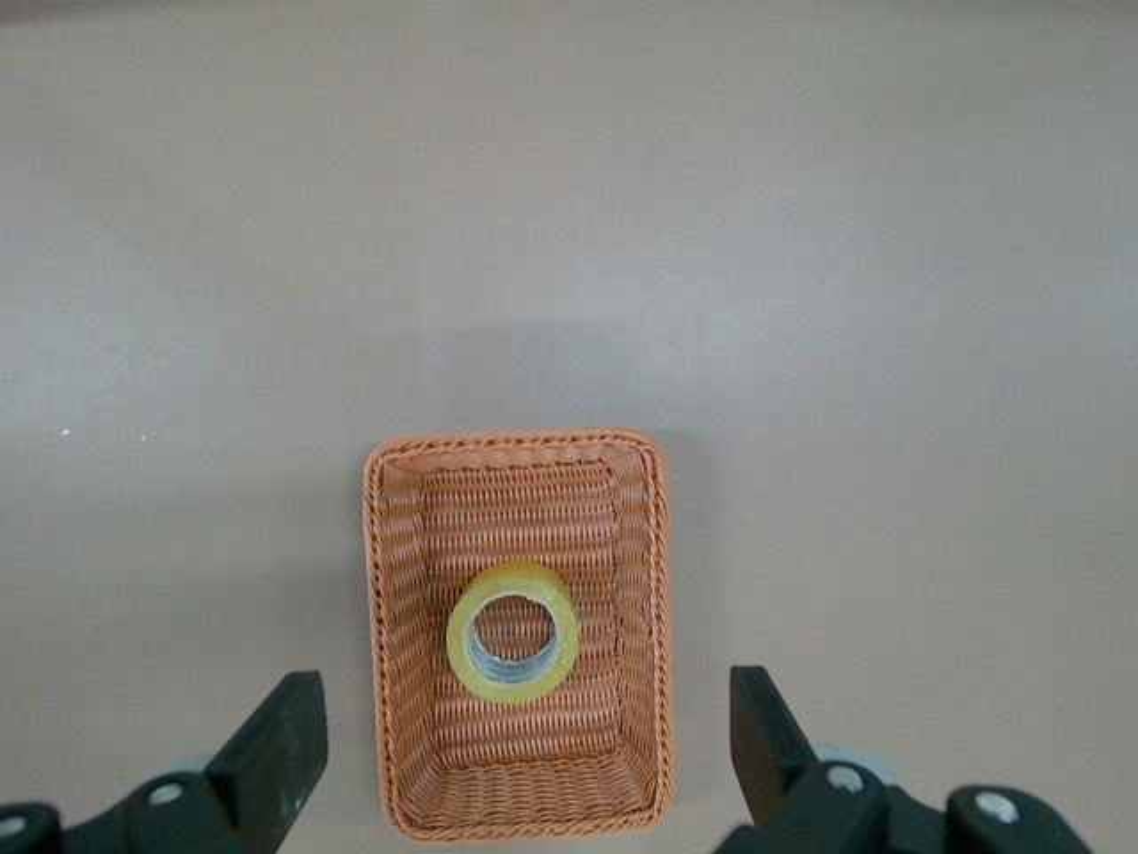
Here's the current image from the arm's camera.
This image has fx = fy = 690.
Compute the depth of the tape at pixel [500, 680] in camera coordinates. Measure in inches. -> Looks like 23.1 inches.
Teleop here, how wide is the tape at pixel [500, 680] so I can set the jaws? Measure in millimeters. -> Something like 110 millimeters.
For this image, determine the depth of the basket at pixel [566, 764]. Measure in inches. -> Depth: 24.6 inches.
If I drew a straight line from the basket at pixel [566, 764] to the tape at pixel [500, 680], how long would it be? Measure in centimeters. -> 11.3 centimeters
